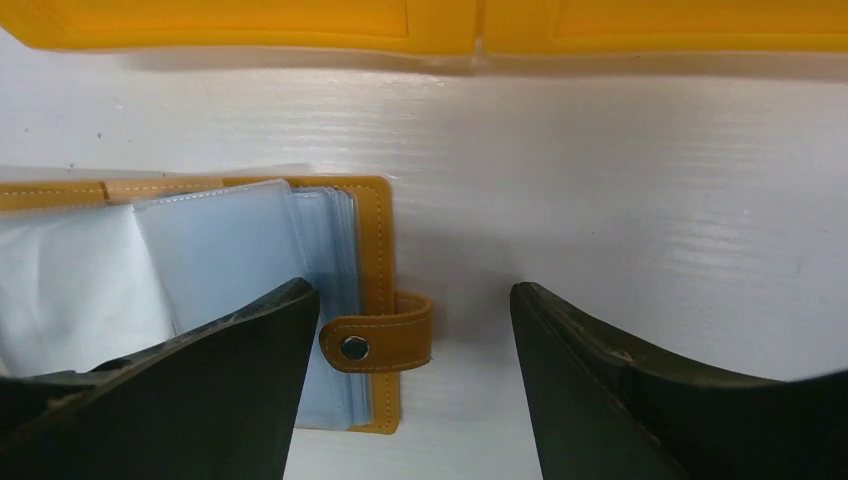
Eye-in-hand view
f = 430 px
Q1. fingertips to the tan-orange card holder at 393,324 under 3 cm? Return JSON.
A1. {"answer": true}

